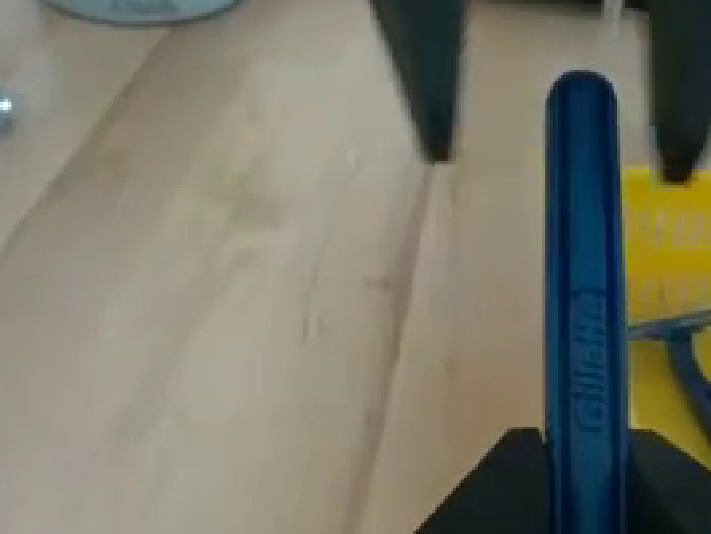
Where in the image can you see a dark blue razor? (578,363)
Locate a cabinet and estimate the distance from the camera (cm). cabinet not visible
